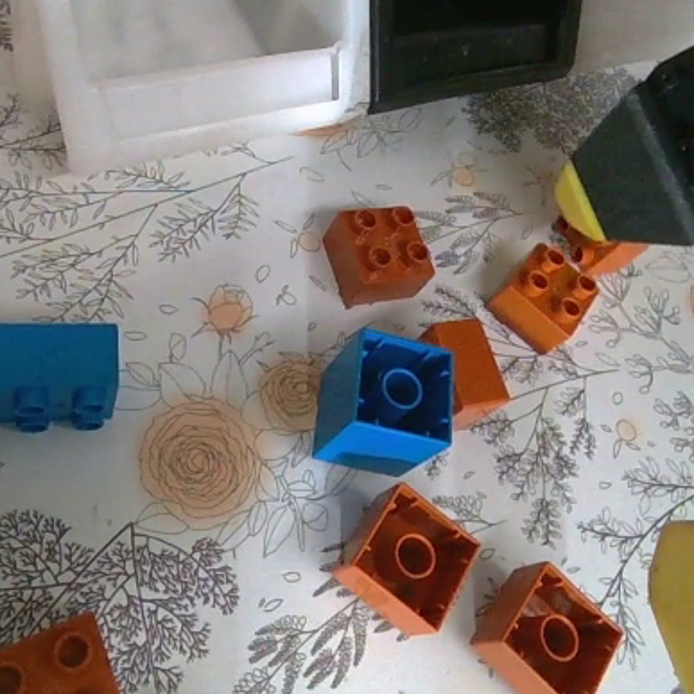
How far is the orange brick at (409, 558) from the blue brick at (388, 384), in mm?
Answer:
54 millimetres
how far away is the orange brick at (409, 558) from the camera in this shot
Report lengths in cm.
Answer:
21.4 centimetres
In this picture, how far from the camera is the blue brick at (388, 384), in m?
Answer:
0.218 metres
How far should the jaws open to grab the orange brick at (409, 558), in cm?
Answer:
3.4 centimetres
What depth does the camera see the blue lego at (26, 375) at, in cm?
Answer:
19.0 centimetres
